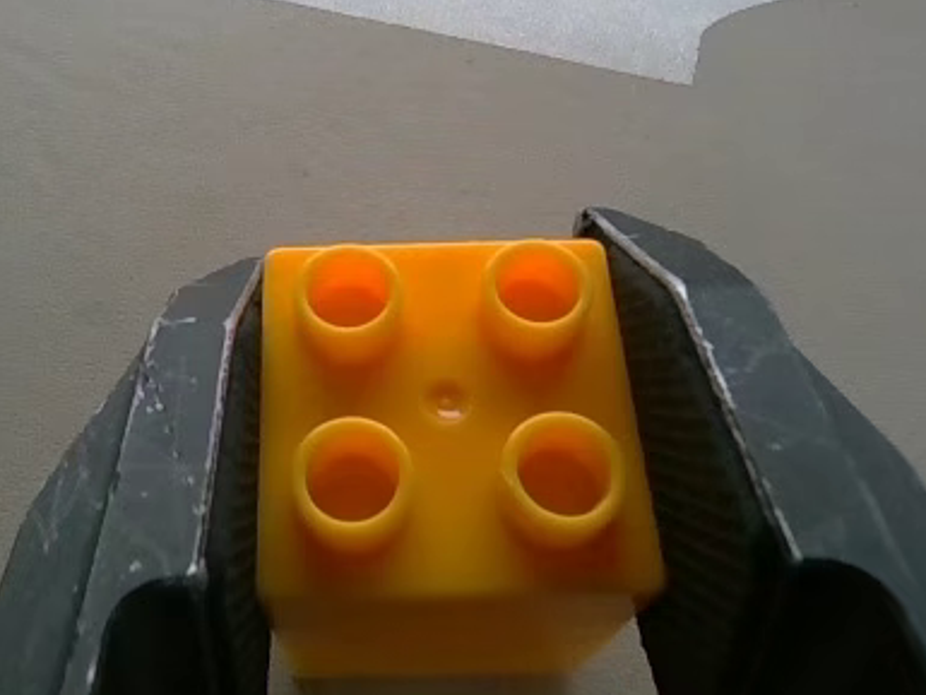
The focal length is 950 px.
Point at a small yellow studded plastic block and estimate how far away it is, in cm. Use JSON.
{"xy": [446, 450], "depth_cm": 8.0}
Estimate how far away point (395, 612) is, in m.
0.08
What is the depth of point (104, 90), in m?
0.15
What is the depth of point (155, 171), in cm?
14.1
